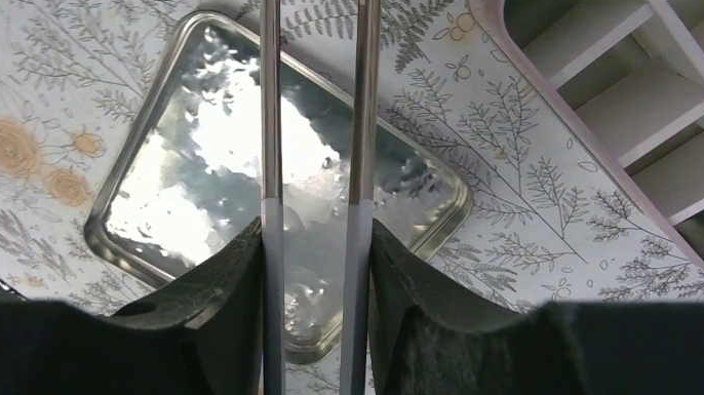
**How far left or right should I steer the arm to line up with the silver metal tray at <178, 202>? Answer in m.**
0.087 m to the left.

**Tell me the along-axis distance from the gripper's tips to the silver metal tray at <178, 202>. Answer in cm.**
7.9 cm in the pointing direction.

